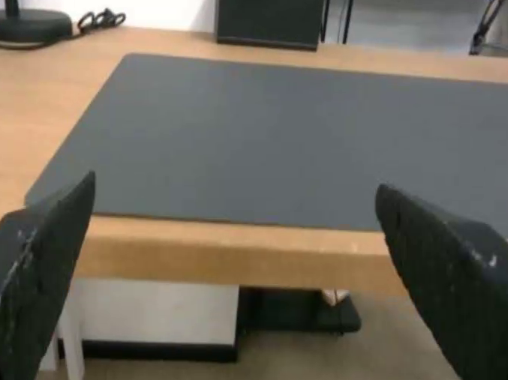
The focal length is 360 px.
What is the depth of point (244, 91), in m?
0.459
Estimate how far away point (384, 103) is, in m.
0.468
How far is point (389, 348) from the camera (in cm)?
122.5
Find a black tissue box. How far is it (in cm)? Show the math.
Location: (263, 13)
Opposite edges: (215, 7), (321, 15)
Size in pixels = √((321 − 215)² + (15 − 7)²) = 106 px
Actual size ≈ 20.5 cm
Distance = focal length × actual size / size in pixels = 360 × 20.5 / 106 = 69.6 cm
